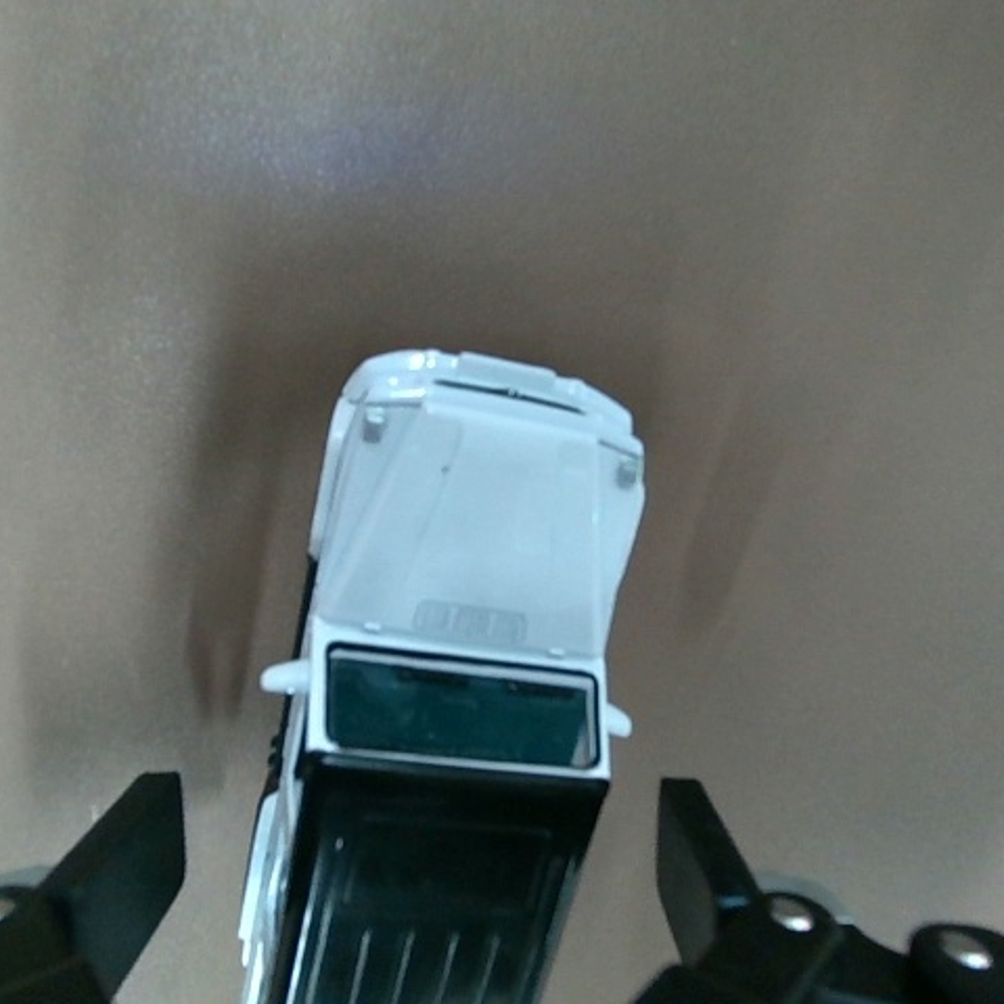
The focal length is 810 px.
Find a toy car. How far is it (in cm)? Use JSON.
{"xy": [442, 762], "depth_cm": 11.0}
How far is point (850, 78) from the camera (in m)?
0.138
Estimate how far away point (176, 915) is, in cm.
17.1
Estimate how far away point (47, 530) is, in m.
0.142
